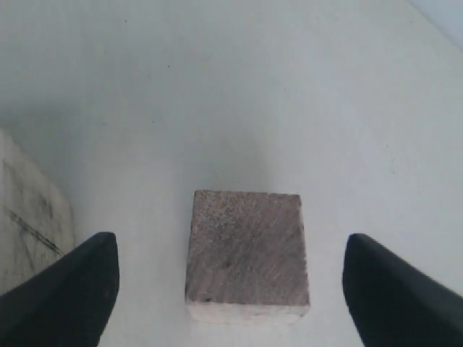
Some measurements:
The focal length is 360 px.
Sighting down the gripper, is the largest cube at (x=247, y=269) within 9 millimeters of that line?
No.
